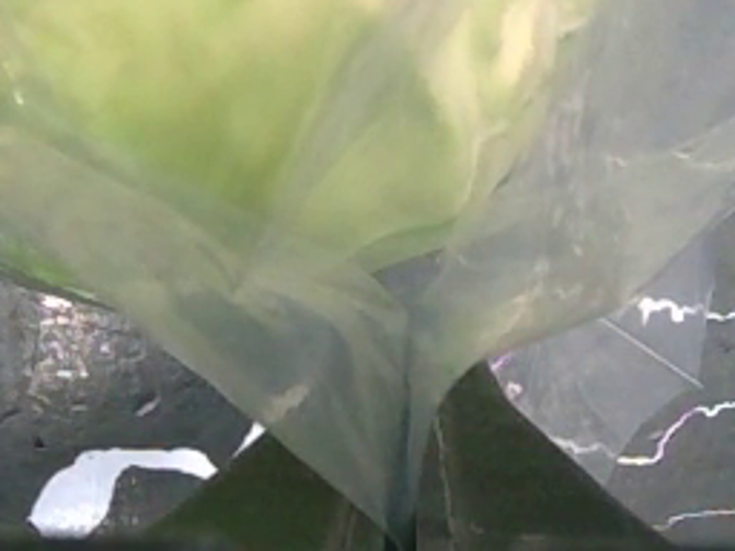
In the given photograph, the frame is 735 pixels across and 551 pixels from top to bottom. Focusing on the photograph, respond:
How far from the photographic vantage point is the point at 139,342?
0.22 m

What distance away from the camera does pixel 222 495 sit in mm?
90

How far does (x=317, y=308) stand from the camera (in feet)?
0.42

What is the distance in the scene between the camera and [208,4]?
0.13m

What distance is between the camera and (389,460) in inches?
3.80

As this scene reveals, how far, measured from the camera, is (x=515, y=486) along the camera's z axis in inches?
3.56

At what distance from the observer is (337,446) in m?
0.10

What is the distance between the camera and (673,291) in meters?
0.22

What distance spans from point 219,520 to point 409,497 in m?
0.01

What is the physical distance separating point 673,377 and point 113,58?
0.416 feet

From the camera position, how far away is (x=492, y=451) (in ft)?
0.32

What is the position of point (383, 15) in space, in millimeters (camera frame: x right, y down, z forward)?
(2, -28, 133)

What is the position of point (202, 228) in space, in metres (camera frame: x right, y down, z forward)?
(-0.018, -0.005, 0.136)

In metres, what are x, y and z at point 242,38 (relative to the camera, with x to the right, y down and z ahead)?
(-0.013, -0.025, 0.132)
